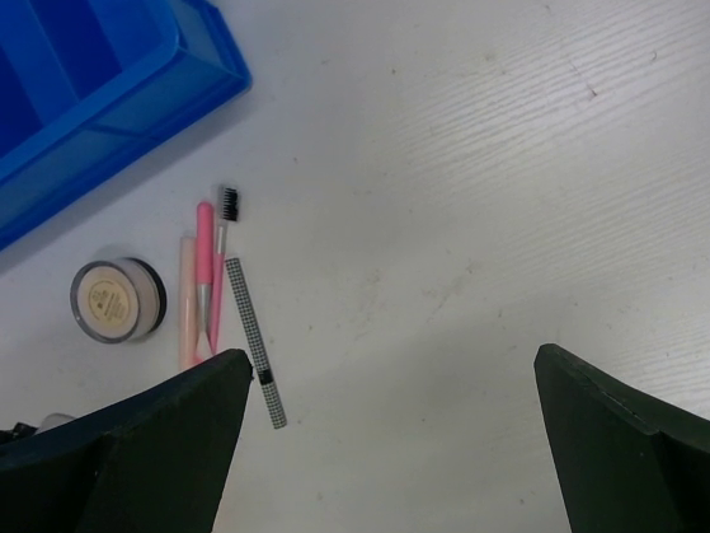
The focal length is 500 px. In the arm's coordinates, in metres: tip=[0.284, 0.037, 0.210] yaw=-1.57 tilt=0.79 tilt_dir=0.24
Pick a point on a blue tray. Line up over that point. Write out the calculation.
Blue tray: at (111, 65)
Going straight down, the gripper lands at: (467, 289)
Offset right in the picture: about -0.240 m
Offset up in the picture: about 0.153 m
Picture right, in the arm's axes = (cos(yaw), sin(yaw)) = (cos(-1.57), sin(-1.57)) = (0.001, -1.000)
Picture up, in the arm's axes = (-sin(yaw), cos(yaw)) = (1.000, 0.001)
Move = offset right * picture right + offset up * picture up = -0.240 * (0.001, -1.000) + 0.153 * (1.000, 0.001) = (0.153, 0.240) m
Target = tip + move = (0.284, 0.037) + (0.153, 0.240) = (0.437, 0.277) m
Length of the move = sqrt(0.153^2 + 0.240^2) = 0.285 m
Already lined up (within 0.02 m)? 0.285 >= 0.02, so no
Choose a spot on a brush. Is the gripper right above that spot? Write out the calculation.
Brush: at (226, 195)
Going straight down, the gripper lands at: (467, 289)
Offset right in the picture: about -0.167 m
Offset up in the picture: about 0.065 m
Picture right, in the arm's axes = (cos(yaw), sin(yaw)) = (cos(-1.57), sin(-1.57)) = (0.001, -1.000)
Picture up, in the arm's axes = (-sin(yaw), cos(yaw)) = (1.000, 0.001)
Move = offset right * picture right + offset up * picture up = -0.167 * (0.001, -1.000) + 0.065 * (1.000, 0.001) = (0.065, 0.167) m
Target = tip + move = (0.284, 0.037) + (0.065, 0.167) = (0.349, 0.204) m
Length of the move = sqrt(0.065^2 + 0.167^2) = 0.179 m
Lined up (within 0.02 m)? 0.179 >= 0.02, so no
